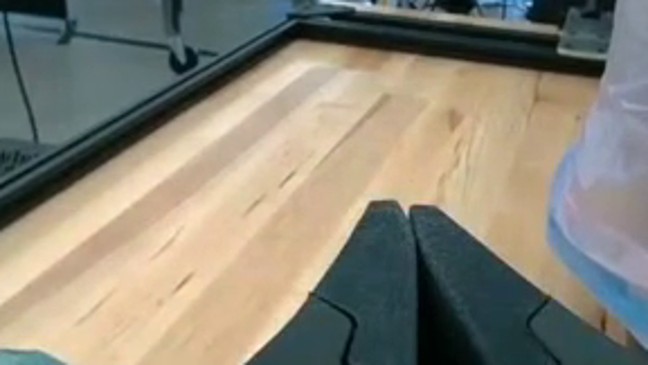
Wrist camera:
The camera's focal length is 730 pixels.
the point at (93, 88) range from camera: 113.3 in
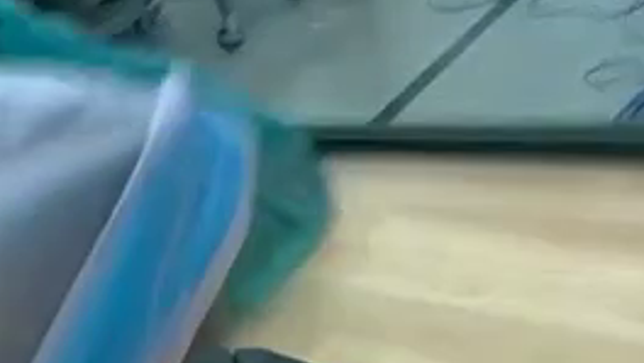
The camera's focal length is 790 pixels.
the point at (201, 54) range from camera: 142.5 in
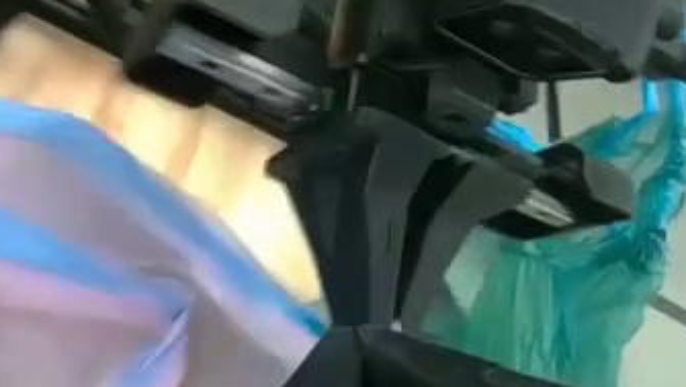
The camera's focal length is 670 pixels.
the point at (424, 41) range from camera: 8.0 in
